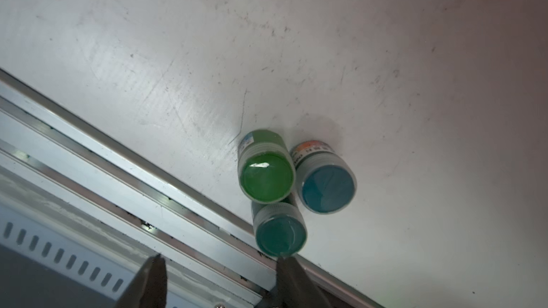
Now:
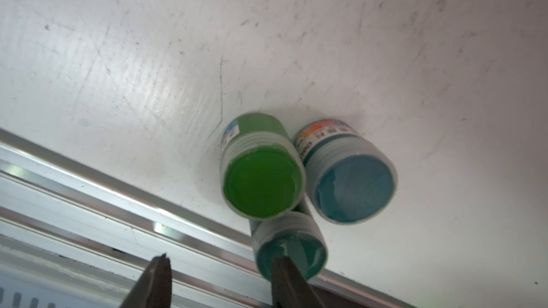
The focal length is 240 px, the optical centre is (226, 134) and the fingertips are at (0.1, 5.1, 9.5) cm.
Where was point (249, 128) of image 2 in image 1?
[260, 139]
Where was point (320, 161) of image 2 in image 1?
[306, 167]
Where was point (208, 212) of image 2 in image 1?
[221, 200]
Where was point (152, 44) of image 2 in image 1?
[200, 75]
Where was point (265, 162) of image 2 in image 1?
[270, 163]
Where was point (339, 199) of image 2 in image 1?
[316, 195]
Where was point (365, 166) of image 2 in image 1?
[335, 173]
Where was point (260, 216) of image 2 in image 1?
[262, 200]
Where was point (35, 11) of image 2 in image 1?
[126, 44]
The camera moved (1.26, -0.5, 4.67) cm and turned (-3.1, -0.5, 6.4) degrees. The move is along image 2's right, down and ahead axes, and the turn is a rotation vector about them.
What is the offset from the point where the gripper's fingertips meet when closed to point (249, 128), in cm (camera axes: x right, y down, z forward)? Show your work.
Same point in image 1: (260, 139)
Lens distortion: small
Corrected for the turn = (260, 139) rotated by (3.1, 0.5, -6.4) degrees = (262, 122)
Disparity in x = 262 - 249 = 13 px
Pixels from centre = 262 - 226 = 36 px
Depth = (focal length · move right - pixels from centre · move ahead) / disparity = (240 · 1.26 - 36 · 4.67) / 13 = (302.4 - 168.12) / 13 = 134.28 / 13 = 10.3 cm
Right of the camera = (x - centre x) · depth / focal length = (249 - 226) · 10.3 / 240 = 1.0 cm
Down from the camera = (y - centre y) · depth / focal length = (128 - 134) · 10.3 / 240 = -0.3 cm
From the fingertips = (right, down, depth) - fingertips = (1.0, -0.3, 10.3) - (0.1, 5.1, 9.5) = (0.9, -5.4, 0.8) cm
If I closed now, would that point be between the fingertips? no
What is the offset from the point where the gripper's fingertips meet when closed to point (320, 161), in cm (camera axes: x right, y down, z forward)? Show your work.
Same point in image 1: (306, 167)
Lens distortion: small, but non-square pixels can throw off triangulation
Estimated depth ≈ 9.7 cm
Right of the camera = (x - centre x) · depth / focal length = (320 - 226) · 9.7 / 240 = 3.8 cm
Down from the camera = (y - centre y) · depth / focal length = (161 - 134) · 9.7 / 240 = 1.1 cm
From the fingertips = (right, down, depth) - fingertips = (3.8, 1.1, 9.7) - (0.1, 5.1, 9.5) = (3.7, -4.0, 0.2) cm
If I closed now, would that point be between the fingertips? no
